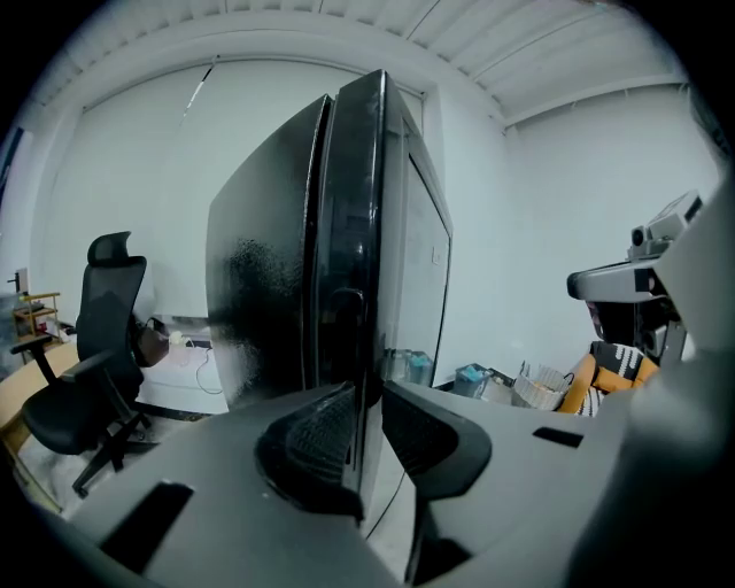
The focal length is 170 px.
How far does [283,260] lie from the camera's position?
0.363 ft

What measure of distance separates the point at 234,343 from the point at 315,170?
196 millimetres

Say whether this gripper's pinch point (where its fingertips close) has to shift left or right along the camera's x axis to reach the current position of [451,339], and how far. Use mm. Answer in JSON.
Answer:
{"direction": "right", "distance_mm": 614}

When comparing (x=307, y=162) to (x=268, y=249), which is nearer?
(x=307, y=162)

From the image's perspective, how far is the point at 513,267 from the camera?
4.571ft

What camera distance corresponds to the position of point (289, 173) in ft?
0.34

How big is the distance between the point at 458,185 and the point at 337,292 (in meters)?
1.37

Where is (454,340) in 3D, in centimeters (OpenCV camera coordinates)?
(64.8, 34.0, 119.8)

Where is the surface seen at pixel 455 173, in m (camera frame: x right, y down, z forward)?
(0.616, -0.851, 0.998)

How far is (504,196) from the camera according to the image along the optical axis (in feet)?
4.04

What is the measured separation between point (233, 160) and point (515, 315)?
2662 mm

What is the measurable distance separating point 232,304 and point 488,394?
5.876ft

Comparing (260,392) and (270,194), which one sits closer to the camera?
(270,194)

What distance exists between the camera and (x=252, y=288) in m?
0.13

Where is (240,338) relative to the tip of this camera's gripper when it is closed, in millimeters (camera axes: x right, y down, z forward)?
(-141, -8, 46)

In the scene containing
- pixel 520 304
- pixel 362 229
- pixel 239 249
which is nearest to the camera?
pixel 362 229

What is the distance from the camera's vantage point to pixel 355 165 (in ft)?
0.29

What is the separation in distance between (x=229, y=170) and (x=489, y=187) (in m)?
1.87

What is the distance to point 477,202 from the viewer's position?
1.10 m

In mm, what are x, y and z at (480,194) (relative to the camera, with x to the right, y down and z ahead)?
(885, -789, 1109)

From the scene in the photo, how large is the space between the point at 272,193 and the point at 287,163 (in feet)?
0.08

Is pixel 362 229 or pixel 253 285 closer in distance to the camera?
pixel 362 229

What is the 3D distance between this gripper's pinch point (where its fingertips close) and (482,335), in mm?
1604

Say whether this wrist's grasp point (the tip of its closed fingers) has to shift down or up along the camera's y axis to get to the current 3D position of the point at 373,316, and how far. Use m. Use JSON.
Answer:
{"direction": "up", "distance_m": 0.041}

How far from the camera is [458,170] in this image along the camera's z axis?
39.54 inches

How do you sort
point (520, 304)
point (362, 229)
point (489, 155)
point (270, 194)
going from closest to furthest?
1. point (362, 229)
2. point (270, 194)
3. point (489, 155)
4. point (520, 304)

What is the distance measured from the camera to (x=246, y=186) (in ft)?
0.45
